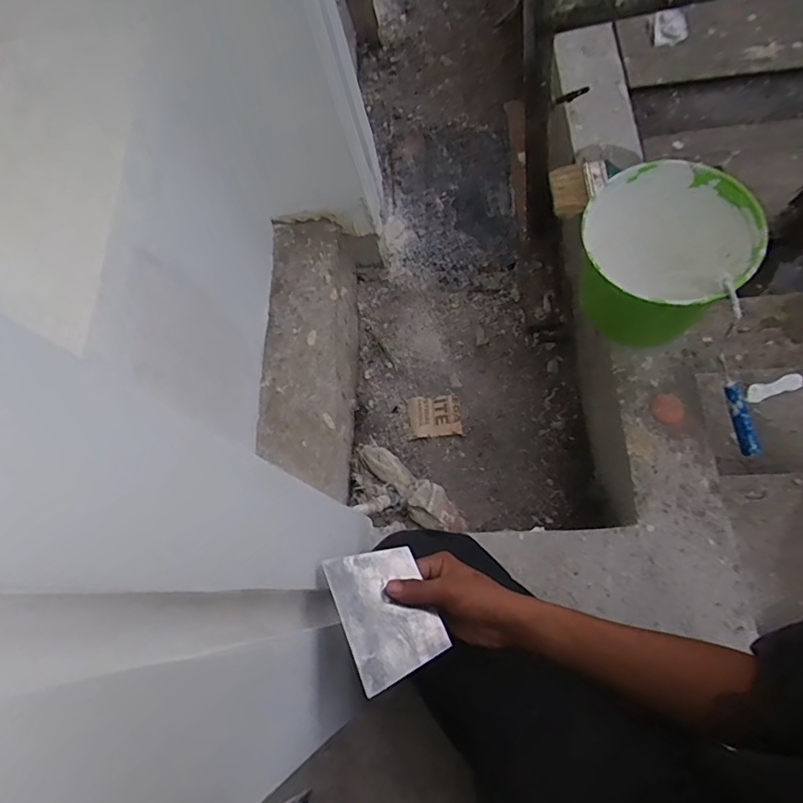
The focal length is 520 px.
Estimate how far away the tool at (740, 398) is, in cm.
71.9
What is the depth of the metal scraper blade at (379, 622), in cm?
48.8
